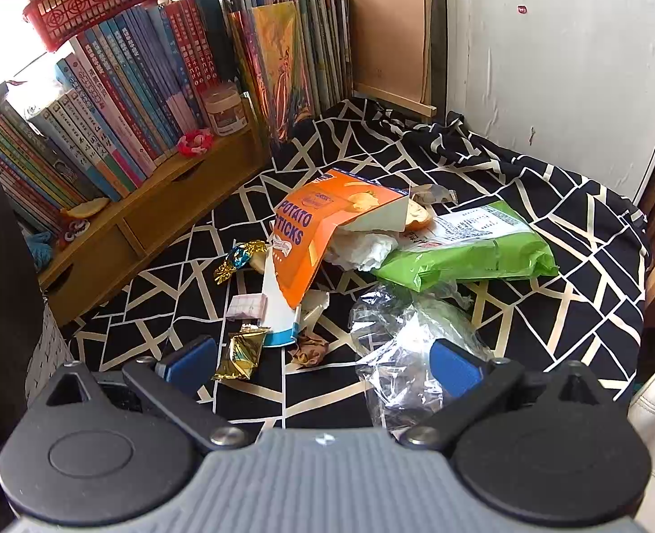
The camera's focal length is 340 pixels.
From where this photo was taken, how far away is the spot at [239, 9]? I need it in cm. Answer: Roughly 33.5 cm from the viewpoint.
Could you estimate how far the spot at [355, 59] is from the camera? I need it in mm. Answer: Somewhere near 502 mm.
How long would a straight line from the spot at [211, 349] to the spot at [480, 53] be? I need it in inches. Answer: I get 19.0 in.
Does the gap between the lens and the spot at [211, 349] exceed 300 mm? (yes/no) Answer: No.
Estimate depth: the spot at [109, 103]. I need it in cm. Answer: The camera is 31.7 cm from the spot at [109, 103].
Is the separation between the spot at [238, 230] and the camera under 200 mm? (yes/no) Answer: No.
